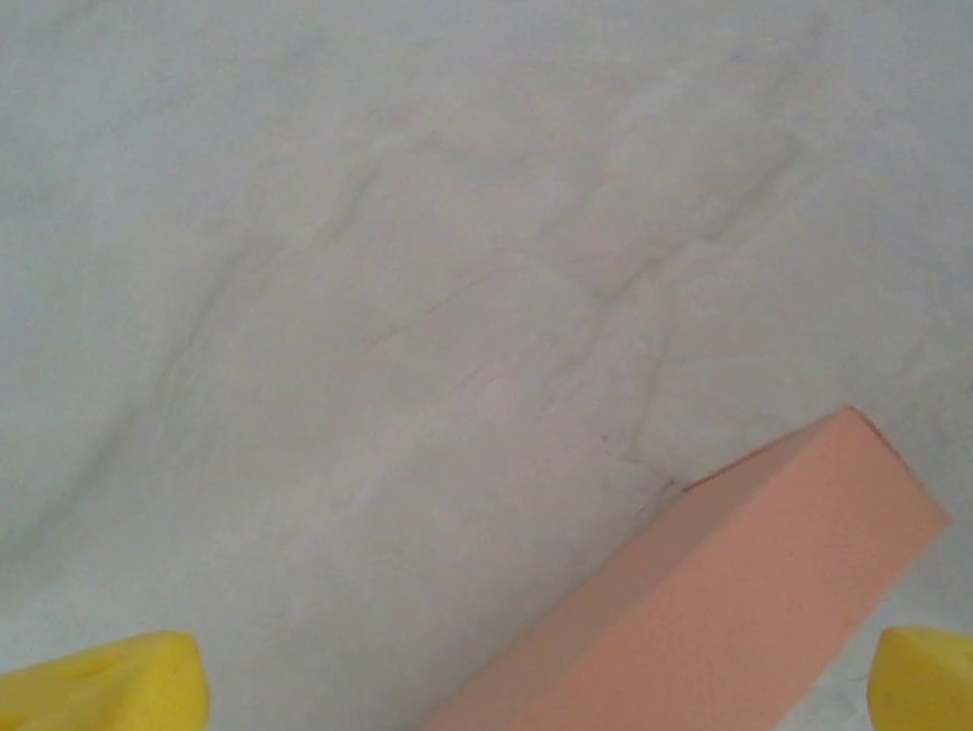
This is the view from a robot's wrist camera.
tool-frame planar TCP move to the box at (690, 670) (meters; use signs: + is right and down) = (0.036, 0.056)
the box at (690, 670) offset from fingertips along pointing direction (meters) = 0.053
